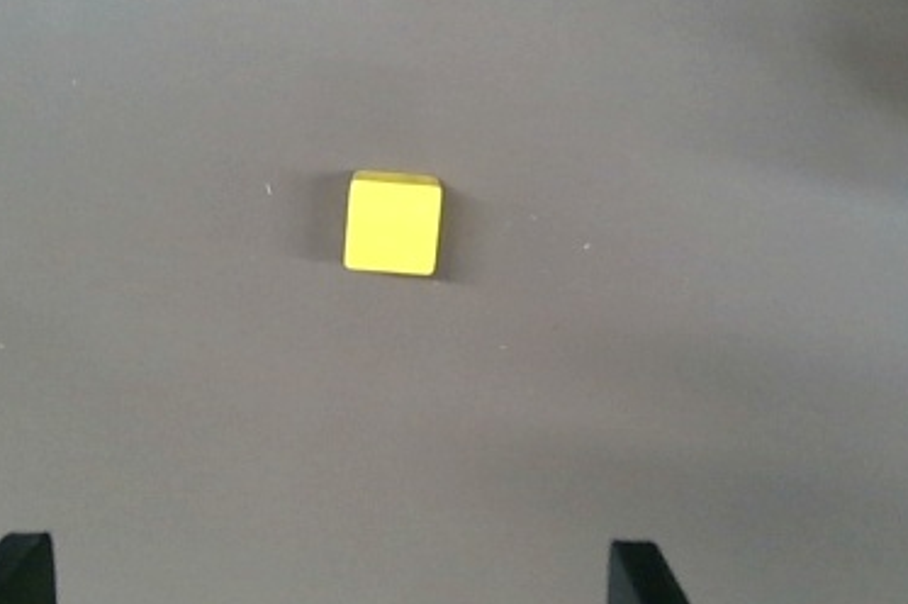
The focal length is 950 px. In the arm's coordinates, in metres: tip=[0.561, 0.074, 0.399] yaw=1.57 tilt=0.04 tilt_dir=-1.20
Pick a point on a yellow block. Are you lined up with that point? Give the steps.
Yellow block: at (393, 205)
Where the gripper would land: (400, 244)
Gap right in the image ~ -0.004 m
Gap up in the image ~ 0.021 m
Image right, in the arm's axes = (cos(yaw), sin(yaw)) = (cos(1.57), sin(1.57)) = (0.001, 1.000)
Image up, in the arm's axes = (-sin(yaw), cos(yaw)) = (-1.000, 0.001)
Move = gap right * image right + gap up * image up = -0.004 * (0.001, 1.000) + 0.021 * (-1.000, 0.001) = (-0.021, -0.004) m
New position = tip + move = (0.561, 0.074) + (-0.021, -0.004) = (0.540, 0.070) m
Distance to move = sqrt((-0.021)**2 + (-0.004)**2) = 0.021 m
Lined up (within 0.02 m)? 0.021 >= 0.02, so no
